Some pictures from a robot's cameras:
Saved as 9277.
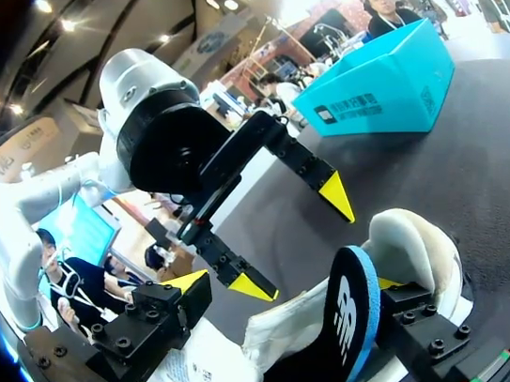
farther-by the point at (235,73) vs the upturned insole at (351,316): 565.0cm
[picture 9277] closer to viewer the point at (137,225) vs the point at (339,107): The point at (339,107)
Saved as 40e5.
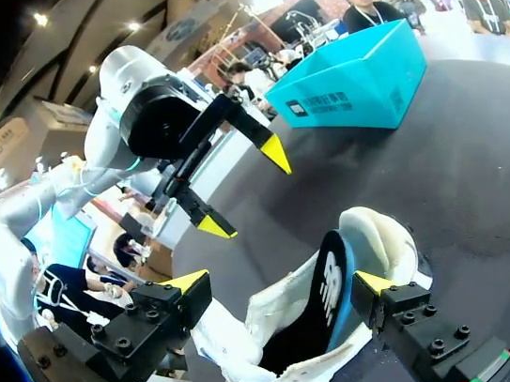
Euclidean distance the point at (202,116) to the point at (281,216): 24.5cm
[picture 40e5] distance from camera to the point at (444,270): 11.5cm
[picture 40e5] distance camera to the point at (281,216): 37.3cm
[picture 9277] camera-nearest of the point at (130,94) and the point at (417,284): The point at (417,284)
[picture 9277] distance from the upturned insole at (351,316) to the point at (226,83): 686.7cm
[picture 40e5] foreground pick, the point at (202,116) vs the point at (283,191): The point at (202,116)
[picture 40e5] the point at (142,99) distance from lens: 13.9cm
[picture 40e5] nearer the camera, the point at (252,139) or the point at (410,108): The point at (252,139)
